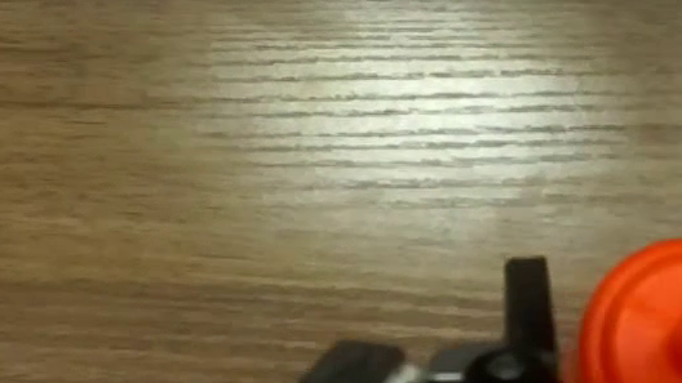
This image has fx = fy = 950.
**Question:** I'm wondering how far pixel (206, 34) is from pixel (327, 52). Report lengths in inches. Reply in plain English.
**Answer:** Going straight from pixel (327, 52) to pixel (206, 34) covers 1.3 in.

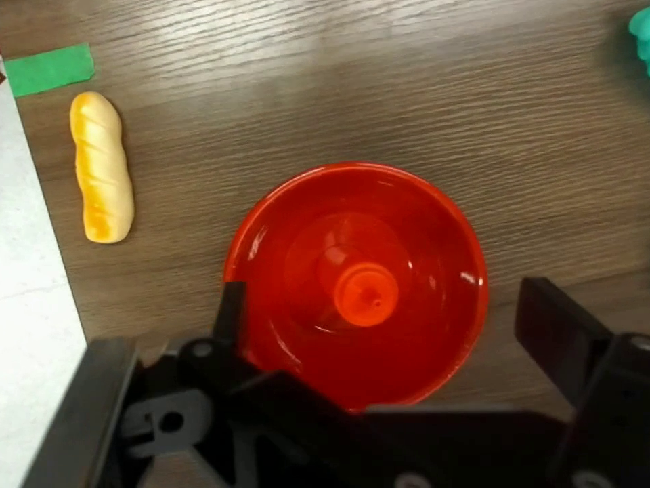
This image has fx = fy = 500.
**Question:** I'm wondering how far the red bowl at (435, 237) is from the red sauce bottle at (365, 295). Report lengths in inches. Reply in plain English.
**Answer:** Going straight from the red sauce bottle at (365, 295) to the red bowl at (435, 237) covers 3.2 in.

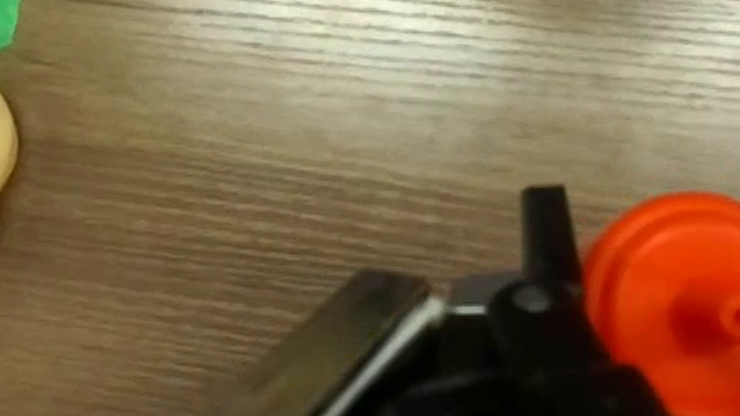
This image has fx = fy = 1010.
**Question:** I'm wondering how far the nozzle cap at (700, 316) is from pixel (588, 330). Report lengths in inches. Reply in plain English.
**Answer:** Going straight from pixel (588, 330) to the nozzle cap at (700, 316) covers 0.7 in.

